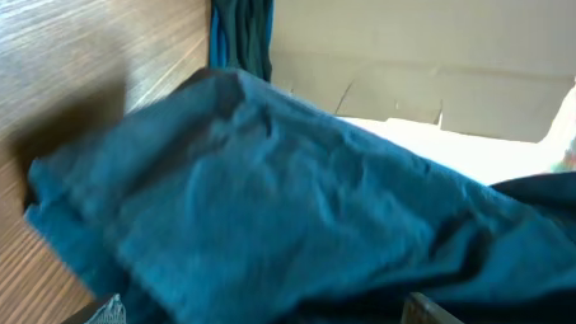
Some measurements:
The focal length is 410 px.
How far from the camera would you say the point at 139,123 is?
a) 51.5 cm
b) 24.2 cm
b)
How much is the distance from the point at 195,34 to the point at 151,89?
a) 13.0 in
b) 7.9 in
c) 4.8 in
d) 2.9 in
c)
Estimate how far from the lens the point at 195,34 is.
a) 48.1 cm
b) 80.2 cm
a)
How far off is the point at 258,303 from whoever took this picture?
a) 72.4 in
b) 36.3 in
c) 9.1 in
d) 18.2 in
c)
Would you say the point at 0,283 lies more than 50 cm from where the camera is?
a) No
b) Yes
a)
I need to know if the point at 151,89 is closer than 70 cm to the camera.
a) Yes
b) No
a)
